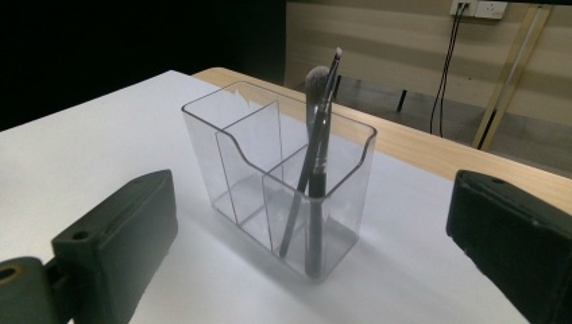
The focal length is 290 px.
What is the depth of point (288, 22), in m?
1.560
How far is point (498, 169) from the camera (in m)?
0.318
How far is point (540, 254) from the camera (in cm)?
6.4
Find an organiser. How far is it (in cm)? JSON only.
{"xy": [244, 120], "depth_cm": 20.4}
